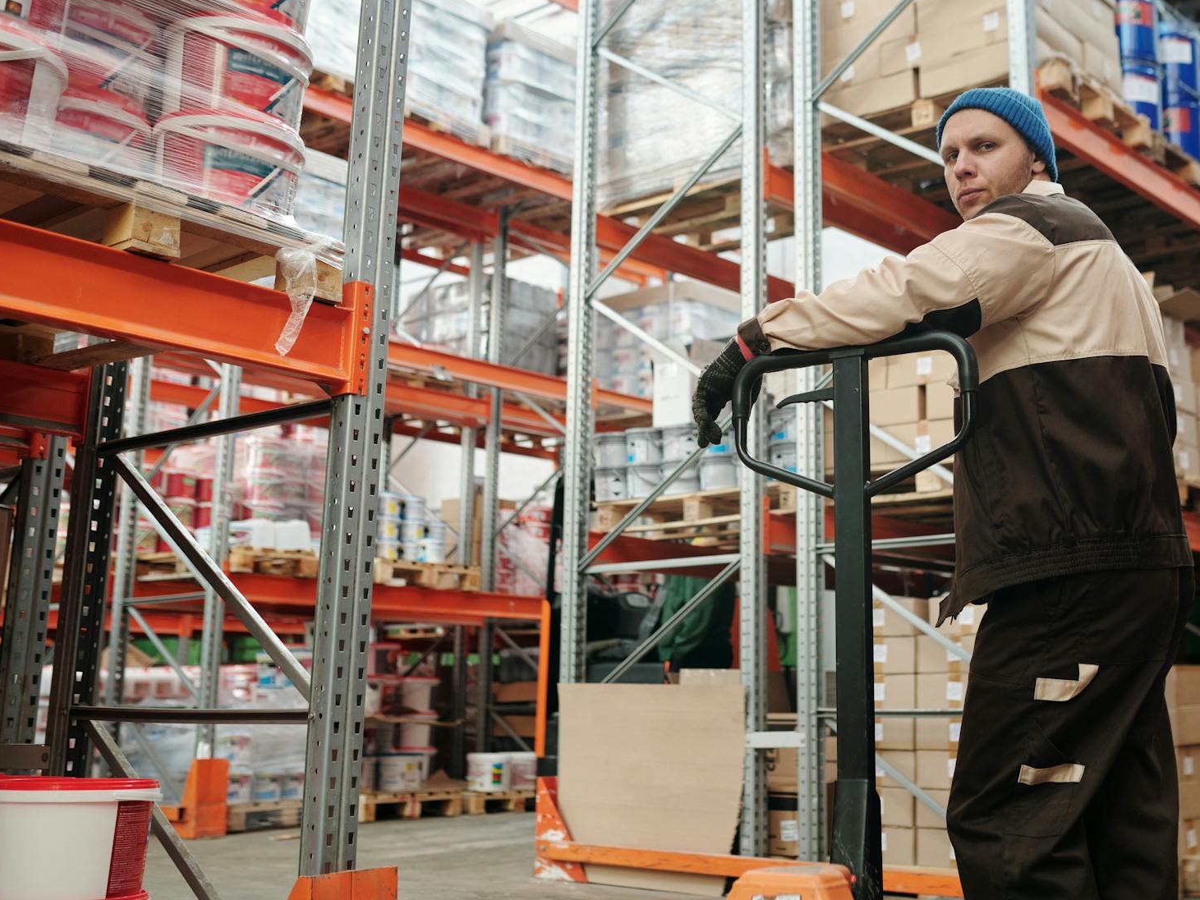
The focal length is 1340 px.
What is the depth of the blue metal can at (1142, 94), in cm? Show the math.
Edge pixels: (1150, 60), (1152, 128)
Physical span ≈ 35.8 cm
Span in pixels = √((1152 - 1150)² + (128 - 60)²) = 68 px
Distance from the camera = focal length × physical span / span in pixels = 1340 × 35.8 / 68 = 705.5 cm
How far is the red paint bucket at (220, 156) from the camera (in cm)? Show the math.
Edge pixels: (155, 130), (302, 170)
Physical span ≈ 34.8 cm
Span in pixels = √((302 - 155)² + (170 - 130)²) = 152 px
Distance from the camera = focal length × physical span / span in pixels = 1340 × 34.8 / 152 = 306.8 cm
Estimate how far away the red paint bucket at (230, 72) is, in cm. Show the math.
Edge pixels: (166, 69), (312, 69)
Physical span ≈ 34.1 cm
Span in pixels = 312 - 166 = 146 px
Distance from the camera = focal length × physical span / span in pixels = 1340 × 34.1 / 146 = 313.0 cm
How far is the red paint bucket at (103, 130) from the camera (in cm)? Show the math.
Edge pixels: (55, 116), (153, 143)
Physical span ≈ 21.7 cm
Span in pixels = √((153 - 55)² + (143 - 116)²) = 102 px
Distance from the camera = focal length × physical span / span in pixels = 1340 × 21.7 / 102 = 285.1 cm
